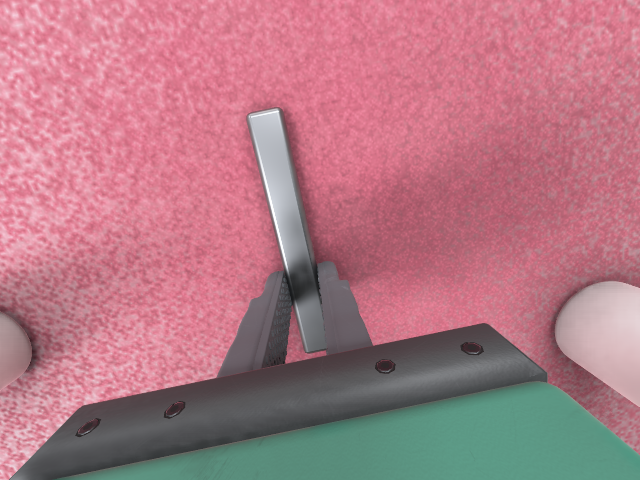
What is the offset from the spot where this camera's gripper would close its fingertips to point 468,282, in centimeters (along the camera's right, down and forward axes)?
(11.4, 0.1, 0.6)

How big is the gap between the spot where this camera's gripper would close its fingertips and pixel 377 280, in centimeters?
5.0

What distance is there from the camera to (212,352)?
0.192 meters

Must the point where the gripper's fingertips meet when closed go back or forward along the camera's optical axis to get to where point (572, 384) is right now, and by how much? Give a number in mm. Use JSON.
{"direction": "forward", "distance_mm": 31}

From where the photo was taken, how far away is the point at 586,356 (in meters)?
0.176

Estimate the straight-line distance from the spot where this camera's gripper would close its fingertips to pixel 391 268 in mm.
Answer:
60

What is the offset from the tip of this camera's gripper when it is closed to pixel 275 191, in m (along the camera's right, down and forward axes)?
(-0.016, -0.058, -0.023)

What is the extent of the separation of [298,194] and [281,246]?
0.034 metres

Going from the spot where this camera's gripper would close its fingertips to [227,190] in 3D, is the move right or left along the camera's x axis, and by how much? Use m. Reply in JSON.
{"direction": "left", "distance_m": 0.046}

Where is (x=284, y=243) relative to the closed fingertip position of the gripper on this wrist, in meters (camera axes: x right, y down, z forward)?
(-0.012, -0.027, -0.015)

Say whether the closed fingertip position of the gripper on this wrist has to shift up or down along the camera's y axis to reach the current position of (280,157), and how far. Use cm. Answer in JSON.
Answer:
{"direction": "up", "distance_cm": 7.6}

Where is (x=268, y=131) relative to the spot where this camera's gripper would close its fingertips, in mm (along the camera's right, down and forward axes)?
(-18, -90, -31)

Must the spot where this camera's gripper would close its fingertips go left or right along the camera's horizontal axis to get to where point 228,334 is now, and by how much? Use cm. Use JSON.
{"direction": "left", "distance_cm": 5.4}

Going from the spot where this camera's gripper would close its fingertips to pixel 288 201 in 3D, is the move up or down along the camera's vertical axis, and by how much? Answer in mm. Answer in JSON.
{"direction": "up", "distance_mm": 52}

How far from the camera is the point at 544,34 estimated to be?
0.154 m

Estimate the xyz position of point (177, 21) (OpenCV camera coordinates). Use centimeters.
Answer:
(-7.6, -11.6, 14.4)

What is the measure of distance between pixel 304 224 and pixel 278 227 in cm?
1.6

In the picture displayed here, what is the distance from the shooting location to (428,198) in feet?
0.569

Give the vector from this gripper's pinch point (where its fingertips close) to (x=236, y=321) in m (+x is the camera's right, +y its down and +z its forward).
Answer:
(-0.047, 0.027, 0.004)

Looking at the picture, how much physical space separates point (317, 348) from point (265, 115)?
0.151 metres
